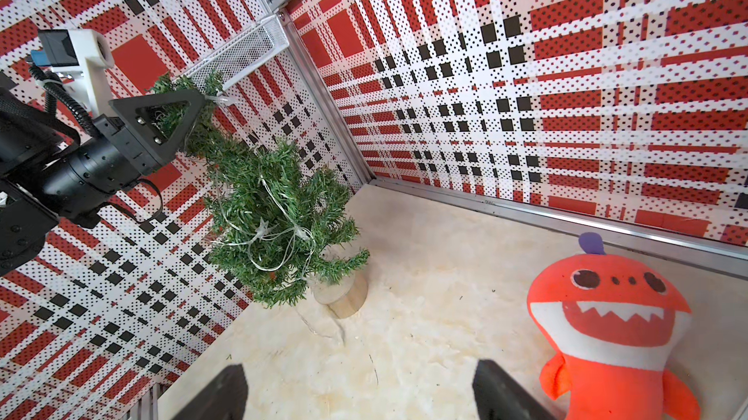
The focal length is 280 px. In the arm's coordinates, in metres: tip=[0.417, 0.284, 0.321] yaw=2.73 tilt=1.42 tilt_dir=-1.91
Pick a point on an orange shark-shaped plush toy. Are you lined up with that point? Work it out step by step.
Orange shark-shaped plush toy: at (612, 341)
Going straight down, the gripper lands: below the picture
Error right in the picture ≈ 0.152 m
Error up in the picture ≈ 0.101 m
Picture right, in the arm's axes = (cos(yaw), sin(yaw)) = (cos(2.73), sin(2.73)) = (-0.916, 0.400)
Picture up, in the arm's axes = (-sin(yaw), cos(yaw)) = (-0.400, -0.916)
Move = error right × picture right + error up × picture up = 0.152 × (-0.916, 0.400) + 0.101 × (-0.400, -0.916) = (-0.180, -0.032) m
Goal = tip + move = (0.417, 0.284) + (-0.180, -0.032) = (0.237, 0.252) m
Length of the move = √((-0.180)² + (-0.032)²) = 0.183 m
Lined up (within 0.02 m)? 0.183 ≥ 0.02, so no
